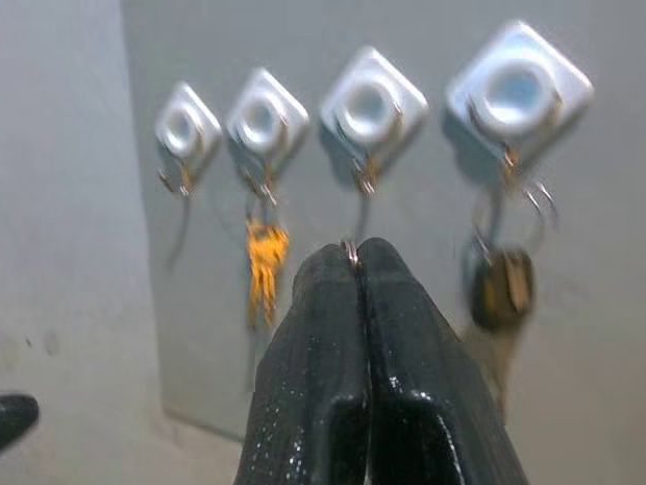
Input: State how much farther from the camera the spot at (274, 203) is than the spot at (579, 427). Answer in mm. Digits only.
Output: 57
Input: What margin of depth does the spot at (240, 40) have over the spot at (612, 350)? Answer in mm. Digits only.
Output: 62
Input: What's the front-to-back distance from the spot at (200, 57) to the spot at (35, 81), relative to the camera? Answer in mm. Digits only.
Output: 94
